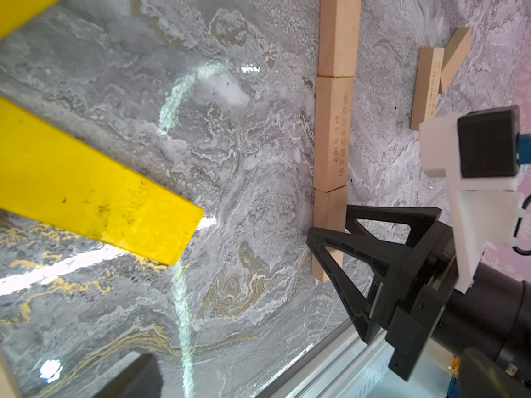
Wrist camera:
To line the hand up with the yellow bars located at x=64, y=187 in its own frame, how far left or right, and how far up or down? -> 8.9 cm left and 3.9 cm up
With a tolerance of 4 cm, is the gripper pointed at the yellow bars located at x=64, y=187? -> no
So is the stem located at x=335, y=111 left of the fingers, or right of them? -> right
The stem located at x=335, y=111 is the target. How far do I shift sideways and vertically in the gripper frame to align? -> 1.7 cm right and 3.8 cm up
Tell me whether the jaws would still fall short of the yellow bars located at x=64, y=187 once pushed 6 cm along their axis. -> no
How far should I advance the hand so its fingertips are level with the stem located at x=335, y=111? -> 14.8 cm
